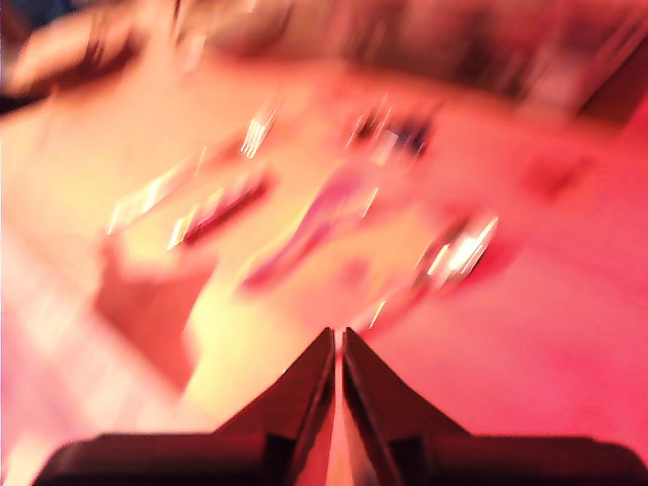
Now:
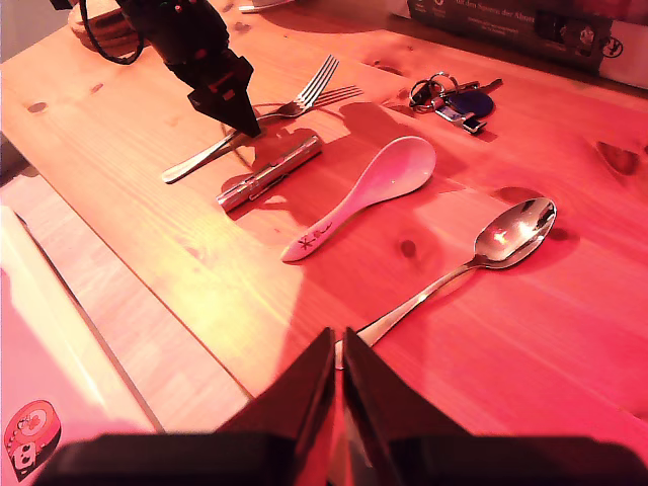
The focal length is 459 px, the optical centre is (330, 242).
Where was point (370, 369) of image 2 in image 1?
on the gripper
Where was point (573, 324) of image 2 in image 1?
[513, 329]
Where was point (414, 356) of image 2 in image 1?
hidden
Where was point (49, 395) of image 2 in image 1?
out of view
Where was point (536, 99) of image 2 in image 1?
[467, 125]
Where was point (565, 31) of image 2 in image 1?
[488, 62]
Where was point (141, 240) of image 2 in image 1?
[91, 281]
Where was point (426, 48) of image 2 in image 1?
[366, 83]
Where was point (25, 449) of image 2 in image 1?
out of view
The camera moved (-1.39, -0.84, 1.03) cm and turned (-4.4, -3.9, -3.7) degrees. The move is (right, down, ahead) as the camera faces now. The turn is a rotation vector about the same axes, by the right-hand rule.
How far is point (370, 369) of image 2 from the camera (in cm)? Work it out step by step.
Match in image 1: it moves with the camera, so can't triangulate
Depth: about 10.3 cm
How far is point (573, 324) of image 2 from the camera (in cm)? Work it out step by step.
Match in image 1: (513, 329)
Lens distortion: small
With the camera's turn undone = (513, 329) rotated by (4.4, 3.9, 3.7) degrees = (543, 308)
Parallax in x = 543 - 573 = -30 px
Pixels from centre = 543 - 330 = 213 px
Depth = (focal length * move right - pixels from centre * move ahead) / parallax = (459 * (-1.39) - 213 * 1.03) / (-30) = (-638.01 - 219.39) / (-30) = -857.4 / (-30) = 28.6 cm
